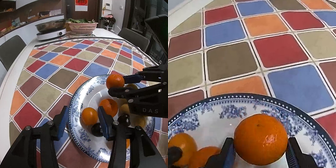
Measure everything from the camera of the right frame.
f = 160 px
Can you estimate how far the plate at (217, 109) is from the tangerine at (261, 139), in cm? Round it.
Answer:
8 centimeters
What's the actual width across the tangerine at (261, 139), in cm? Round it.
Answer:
4 centimeters
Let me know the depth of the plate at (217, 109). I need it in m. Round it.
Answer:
0.17 meters
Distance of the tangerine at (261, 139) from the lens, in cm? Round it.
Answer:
10 centimeters
